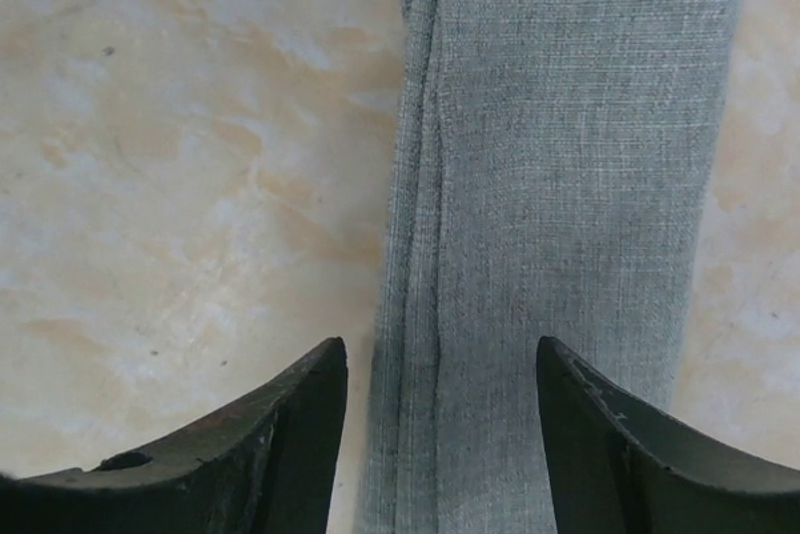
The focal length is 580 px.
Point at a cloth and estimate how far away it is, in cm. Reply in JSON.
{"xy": [567, 37], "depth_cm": 14.8}
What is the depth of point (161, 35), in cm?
14.2
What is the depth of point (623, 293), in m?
0.164
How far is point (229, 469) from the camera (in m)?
0.070
